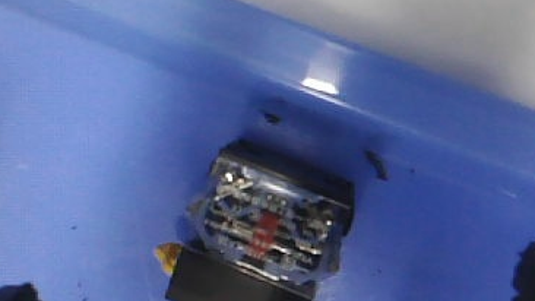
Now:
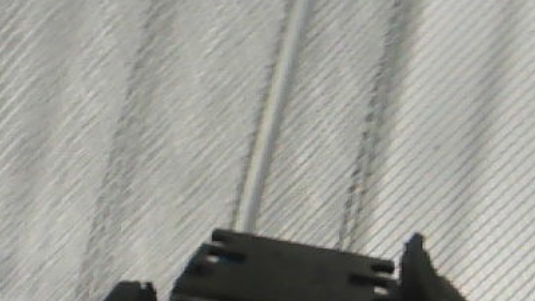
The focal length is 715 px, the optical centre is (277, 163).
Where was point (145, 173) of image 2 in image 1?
out of view
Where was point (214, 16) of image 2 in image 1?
out of view
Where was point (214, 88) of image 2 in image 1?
out of view
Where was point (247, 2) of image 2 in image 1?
out of view
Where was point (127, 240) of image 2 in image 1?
out of view
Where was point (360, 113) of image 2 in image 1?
out of view
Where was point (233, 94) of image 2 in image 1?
out of view
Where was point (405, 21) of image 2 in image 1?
out of view
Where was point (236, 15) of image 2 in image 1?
out of view
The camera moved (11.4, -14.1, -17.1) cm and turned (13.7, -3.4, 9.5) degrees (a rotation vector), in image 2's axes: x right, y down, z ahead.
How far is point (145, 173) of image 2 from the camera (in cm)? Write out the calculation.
In image 1: out of view, so can't triangulate
Depth ≈ 34.8 cm
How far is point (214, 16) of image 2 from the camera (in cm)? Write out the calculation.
In image 1: out of view, so can't triangulate
Depth ≈ 34.5 cm
